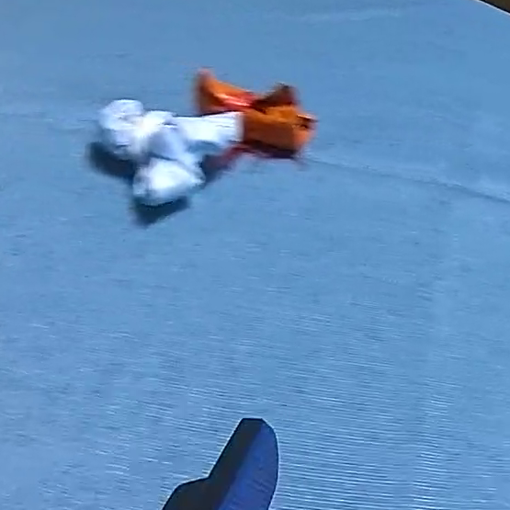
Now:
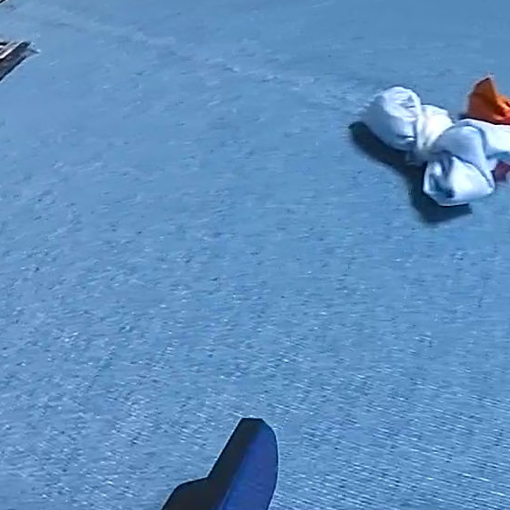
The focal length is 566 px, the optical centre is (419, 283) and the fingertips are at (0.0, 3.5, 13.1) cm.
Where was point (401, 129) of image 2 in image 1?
[117, 140]
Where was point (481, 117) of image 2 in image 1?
[196, 111]
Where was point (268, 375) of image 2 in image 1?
out of view
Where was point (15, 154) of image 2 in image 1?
out of view
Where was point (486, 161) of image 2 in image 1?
[188, 154]
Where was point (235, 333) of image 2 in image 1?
out of view
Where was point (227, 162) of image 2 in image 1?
out of view
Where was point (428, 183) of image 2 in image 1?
[138, 186]
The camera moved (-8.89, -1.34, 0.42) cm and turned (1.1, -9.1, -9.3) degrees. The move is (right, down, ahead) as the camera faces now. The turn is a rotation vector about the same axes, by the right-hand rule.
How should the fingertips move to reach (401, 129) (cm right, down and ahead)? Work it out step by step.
In image 1: (117, 140)
Lens distortion: too large to triangulate
Depth by eye ≈ 26.8 cm
Right of the camera ≈ -0.9 cm
Down from the camera ≈ -7.5 cm
Offset = (right, down, depth) - fingertips = (-0.9, -7.5, 26.8) - (0.0, 3.5, 13.1) = (-0.9, -11.0, 13.7) cm
If I closed now, would that point be between the fingertips? no
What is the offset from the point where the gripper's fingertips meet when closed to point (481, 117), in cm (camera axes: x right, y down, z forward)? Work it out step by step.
In image 1: (196, 111)
Lens distortion: too large to triangulate
Depth by eye ≈ 30.0 cm
Right of the camera ≈ 3.4 cm
Down from the camera ≈ -9.1 cm
Offset = (right, down, depth) - fingertips = (3.4, -9.1, 30.0) - (0.0, 3.5, 13.1) = (3.4, -12.6, 16.9) cm
If I closed now, would that point be between the fingertips? no
